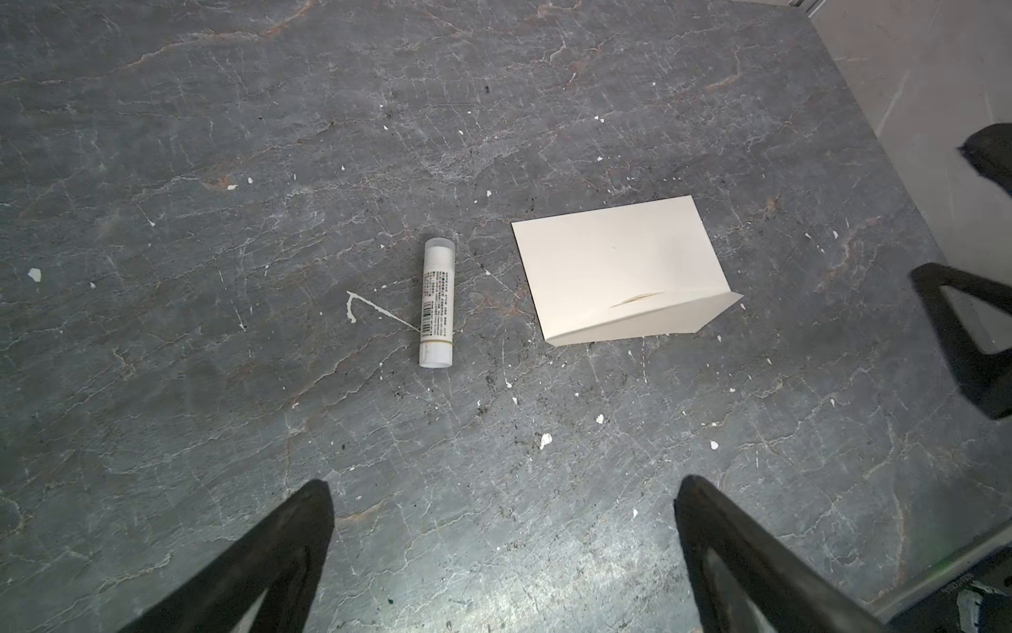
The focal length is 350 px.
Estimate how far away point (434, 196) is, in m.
0.331
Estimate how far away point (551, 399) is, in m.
0.298
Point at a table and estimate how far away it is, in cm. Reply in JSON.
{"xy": [219, 136], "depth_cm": 30.1}
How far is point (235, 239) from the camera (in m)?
0.279
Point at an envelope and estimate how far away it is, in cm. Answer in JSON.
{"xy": [614, 263], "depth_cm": 35.1}
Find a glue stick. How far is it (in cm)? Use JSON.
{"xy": [437, 306], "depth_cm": 27.4}
